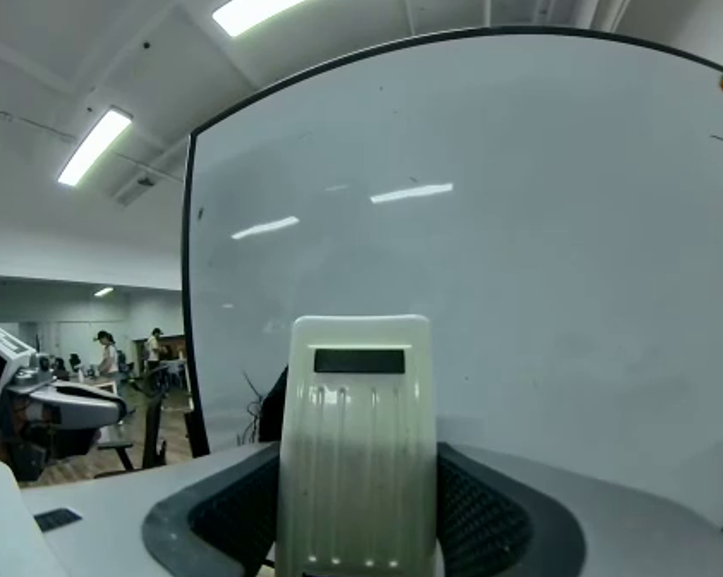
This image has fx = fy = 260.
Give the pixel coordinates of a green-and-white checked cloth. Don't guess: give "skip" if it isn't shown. skip
